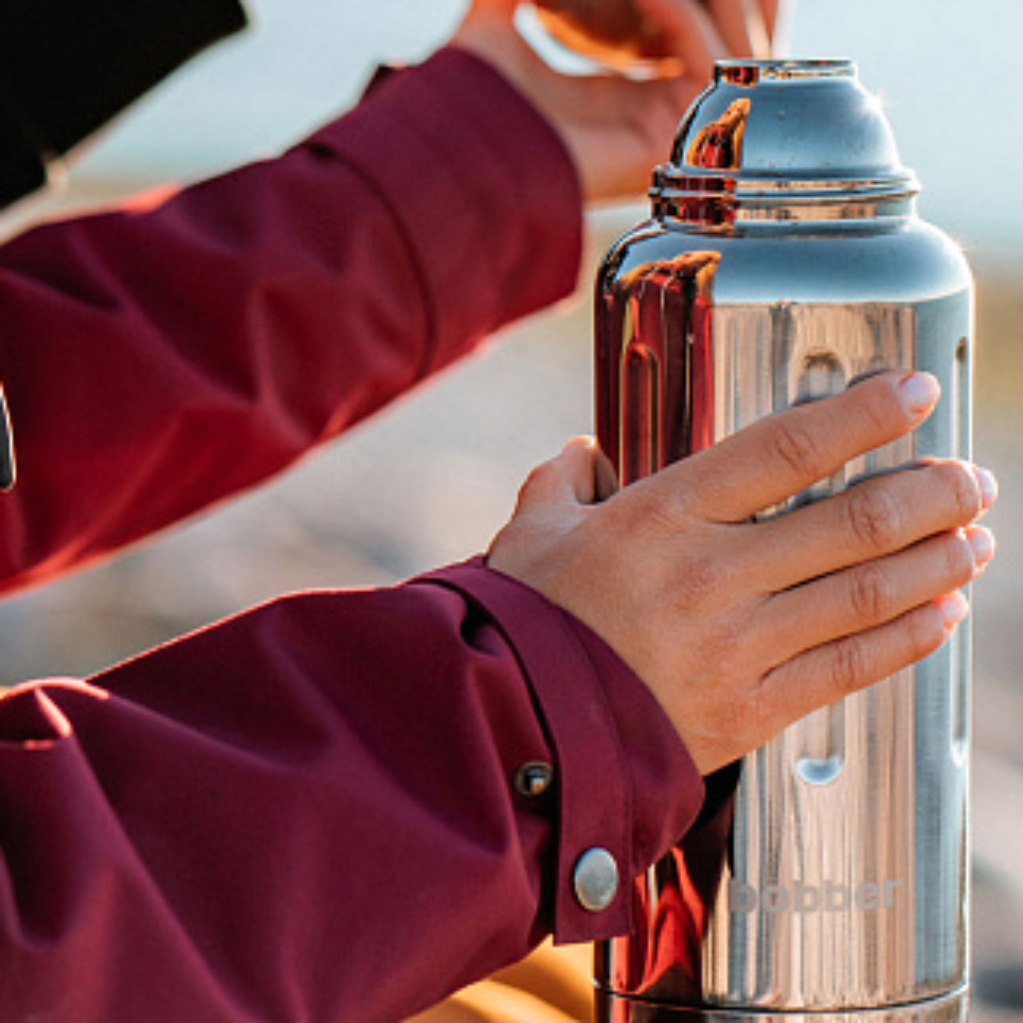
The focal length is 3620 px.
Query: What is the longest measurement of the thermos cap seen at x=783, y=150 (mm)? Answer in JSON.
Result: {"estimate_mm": 56}
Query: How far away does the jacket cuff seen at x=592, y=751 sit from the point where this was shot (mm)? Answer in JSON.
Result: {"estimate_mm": 858}
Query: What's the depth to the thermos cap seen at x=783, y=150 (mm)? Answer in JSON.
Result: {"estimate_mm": 841}
